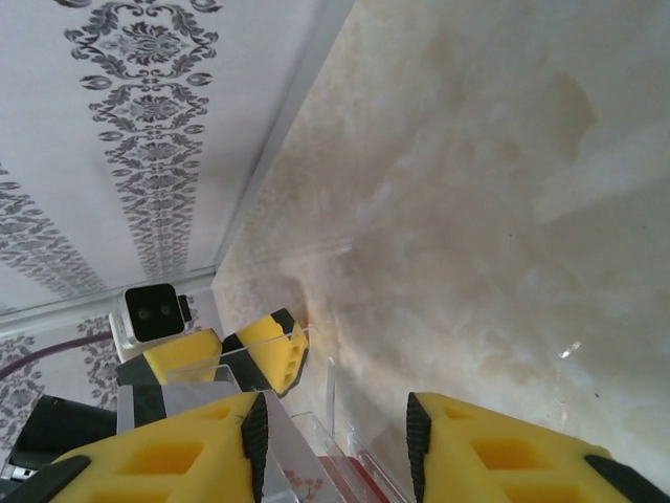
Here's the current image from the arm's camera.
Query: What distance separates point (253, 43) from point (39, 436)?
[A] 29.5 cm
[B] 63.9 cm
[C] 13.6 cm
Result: [A] 29.5 cm
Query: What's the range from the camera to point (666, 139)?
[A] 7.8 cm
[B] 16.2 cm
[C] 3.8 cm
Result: [A] 7.8 cm
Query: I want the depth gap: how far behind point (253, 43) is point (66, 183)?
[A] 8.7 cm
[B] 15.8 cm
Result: [A] 8.7 cm
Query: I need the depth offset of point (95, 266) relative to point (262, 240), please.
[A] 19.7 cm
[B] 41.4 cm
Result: [A] 19.7 cm
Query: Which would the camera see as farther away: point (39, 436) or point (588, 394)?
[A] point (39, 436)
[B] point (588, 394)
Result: [A] point (39, 436)
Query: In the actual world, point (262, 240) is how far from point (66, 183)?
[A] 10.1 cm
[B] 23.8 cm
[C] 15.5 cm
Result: [C] 15.5 cm
